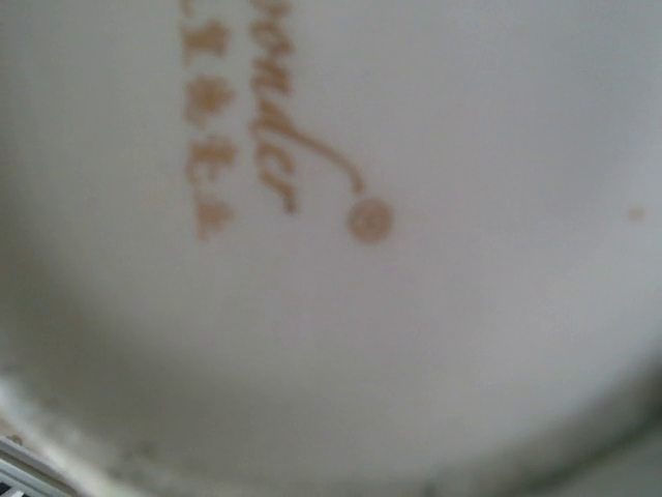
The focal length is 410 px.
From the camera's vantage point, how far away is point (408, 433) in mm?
58

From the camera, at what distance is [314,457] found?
0.060m

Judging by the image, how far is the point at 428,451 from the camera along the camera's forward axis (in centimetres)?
5.8

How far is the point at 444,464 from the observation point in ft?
0.190

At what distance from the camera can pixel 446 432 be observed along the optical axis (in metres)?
0.058
